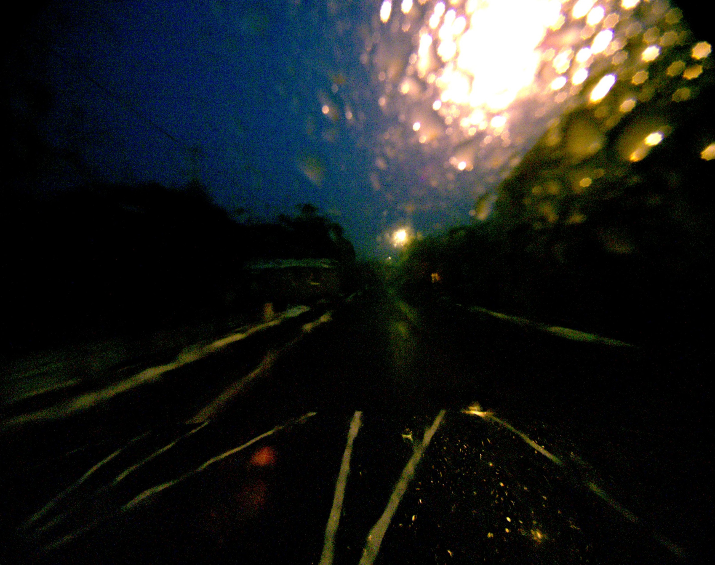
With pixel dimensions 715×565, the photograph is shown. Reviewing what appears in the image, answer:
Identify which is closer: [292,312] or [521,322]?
[521,322]

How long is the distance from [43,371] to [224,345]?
2800 mm

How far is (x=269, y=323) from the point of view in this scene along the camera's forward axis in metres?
9.08

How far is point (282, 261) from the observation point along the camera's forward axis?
20991 millimetres

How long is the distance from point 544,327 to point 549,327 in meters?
0.13

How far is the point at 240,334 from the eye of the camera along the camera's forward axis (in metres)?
7.05

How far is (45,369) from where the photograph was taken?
13.8 feet

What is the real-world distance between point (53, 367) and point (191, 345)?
1.99 meters

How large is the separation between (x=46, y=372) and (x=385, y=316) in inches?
381

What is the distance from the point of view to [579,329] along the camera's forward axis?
7370 millimetres

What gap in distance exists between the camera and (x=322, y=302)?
1971 centimetres

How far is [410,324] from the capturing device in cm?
913

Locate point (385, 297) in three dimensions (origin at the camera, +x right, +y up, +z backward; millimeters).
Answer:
(2497, -1168, -23432)

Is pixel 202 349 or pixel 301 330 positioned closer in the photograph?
pixel 202 349

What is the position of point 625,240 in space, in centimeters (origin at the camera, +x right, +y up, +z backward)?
(853, 144, -804)

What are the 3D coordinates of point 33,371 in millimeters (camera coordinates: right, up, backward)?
(-5323, -1411, -4110)

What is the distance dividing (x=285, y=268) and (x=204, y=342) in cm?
1473

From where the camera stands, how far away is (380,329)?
28.0 feet

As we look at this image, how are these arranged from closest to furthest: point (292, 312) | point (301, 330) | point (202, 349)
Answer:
point (202, 349), point (301, 330), point (292, 312)

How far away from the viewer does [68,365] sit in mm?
4359

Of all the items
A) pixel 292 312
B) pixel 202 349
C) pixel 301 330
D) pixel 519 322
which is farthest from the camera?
pixel 292 312

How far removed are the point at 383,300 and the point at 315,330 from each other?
38.4 ft
